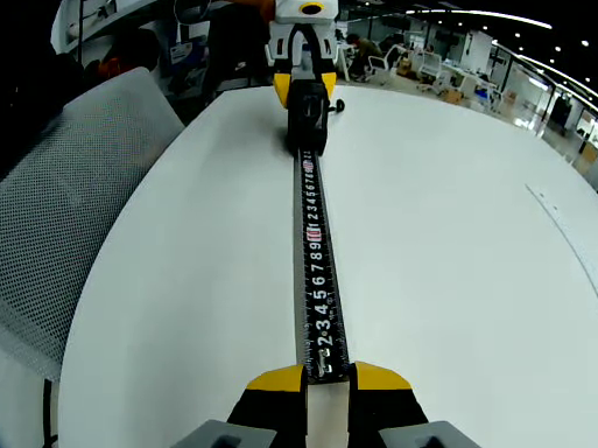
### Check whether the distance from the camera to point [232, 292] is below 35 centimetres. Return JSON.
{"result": true}

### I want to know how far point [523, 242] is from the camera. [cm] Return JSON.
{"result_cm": 18.9}

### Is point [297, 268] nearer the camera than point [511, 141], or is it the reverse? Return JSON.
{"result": "point [297, 268]"}

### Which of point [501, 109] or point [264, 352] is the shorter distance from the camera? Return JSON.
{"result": "point [264, 352]"}

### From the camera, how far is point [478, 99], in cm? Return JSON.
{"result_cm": 326.1}

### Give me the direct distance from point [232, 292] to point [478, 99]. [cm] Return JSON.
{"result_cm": 512.9}

